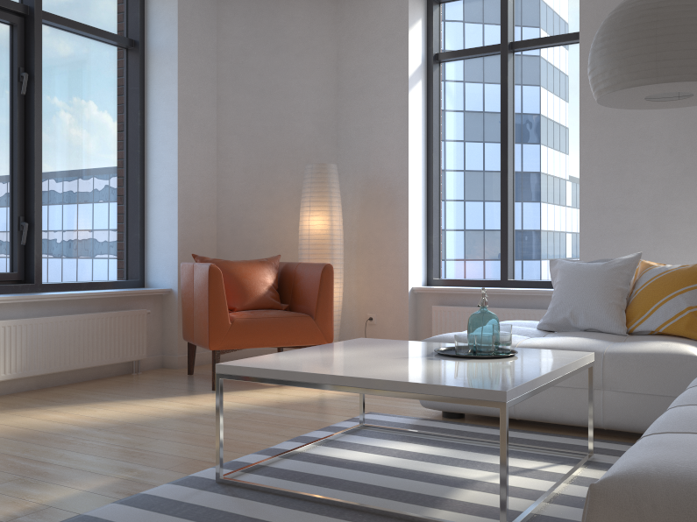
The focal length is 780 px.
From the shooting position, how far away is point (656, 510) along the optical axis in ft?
4.69

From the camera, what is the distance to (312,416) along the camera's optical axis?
407 cm

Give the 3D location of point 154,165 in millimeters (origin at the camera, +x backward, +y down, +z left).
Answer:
(-5882, -733, 1479)

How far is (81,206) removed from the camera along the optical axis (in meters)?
5.57

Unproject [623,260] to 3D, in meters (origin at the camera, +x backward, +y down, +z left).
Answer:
(-4.29, 0.00, -1.49)

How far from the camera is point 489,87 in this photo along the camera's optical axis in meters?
6.24

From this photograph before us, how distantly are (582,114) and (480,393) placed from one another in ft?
11.9

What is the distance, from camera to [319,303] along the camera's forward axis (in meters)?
5.14

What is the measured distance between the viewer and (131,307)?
5562mm

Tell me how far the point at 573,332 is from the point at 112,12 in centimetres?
408

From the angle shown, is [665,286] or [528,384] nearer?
[528,384]

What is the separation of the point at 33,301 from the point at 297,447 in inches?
95.1

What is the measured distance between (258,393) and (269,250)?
1.77 m

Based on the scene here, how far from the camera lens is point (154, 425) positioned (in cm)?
383

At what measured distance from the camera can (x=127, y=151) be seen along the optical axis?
5.95 meters

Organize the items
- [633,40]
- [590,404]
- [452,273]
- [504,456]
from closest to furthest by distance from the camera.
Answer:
1. [504,456]
2. [633,40]
3. [590,404]
4. [452,273]

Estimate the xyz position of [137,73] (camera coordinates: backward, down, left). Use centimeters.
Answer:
(-590, -144, 162)

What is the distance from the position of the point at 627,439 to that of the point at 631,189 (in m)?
2.18

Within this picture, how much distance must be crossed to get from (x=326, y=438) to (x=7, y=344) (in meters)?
2.24

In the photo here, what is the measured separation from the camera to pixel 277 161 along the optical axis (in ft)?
20.6

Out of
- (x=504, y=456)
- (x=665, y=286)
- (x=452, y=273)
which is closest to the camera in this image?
(x=504, y=456)

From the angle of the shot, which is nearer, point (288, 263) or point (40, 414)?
point (40, 414)

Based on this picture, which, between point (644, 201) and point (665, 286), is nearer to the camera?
point (665, 286)
